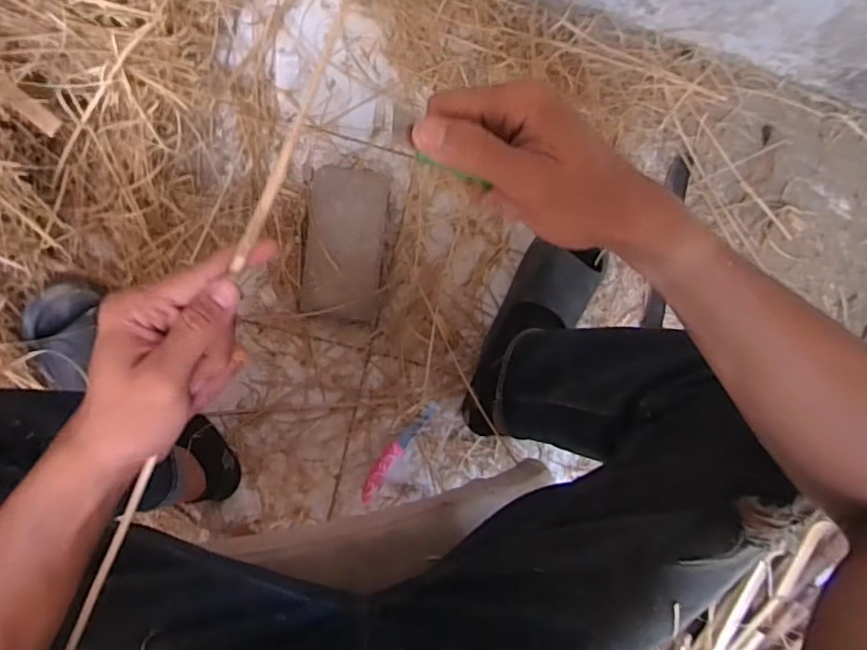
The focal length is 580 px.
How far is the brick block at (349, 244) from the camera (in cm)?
82.1
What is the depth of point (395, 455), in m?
0.868
